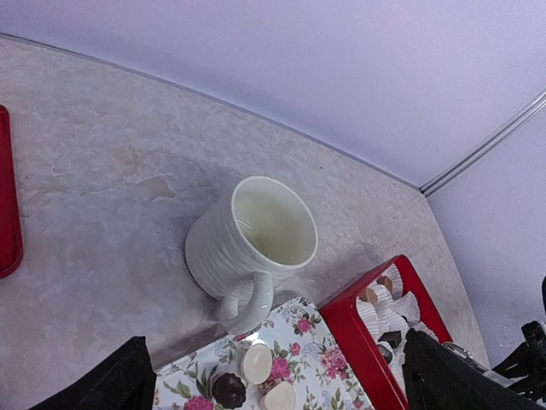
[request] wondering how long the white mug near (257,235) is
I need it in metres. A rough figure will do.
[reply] It's 0.12 metres long.
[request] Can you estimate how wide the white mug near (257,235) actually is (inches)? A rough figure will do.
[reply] I'd put it at 3 inches.
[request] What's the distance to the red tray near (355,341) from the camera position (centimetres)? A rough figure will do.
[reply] Maybe 29 centimetres.
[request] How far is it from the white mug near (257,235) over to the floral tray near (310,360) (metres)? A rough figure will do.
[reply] It's about 0.14 metres.
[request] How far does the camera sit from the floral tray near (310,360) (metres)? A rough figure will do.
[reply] I'd estimate 0.29 metres.
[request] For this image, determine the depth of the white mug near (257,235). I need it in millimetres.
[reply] The camera is 308 millimetres from the white mug near (257,235).
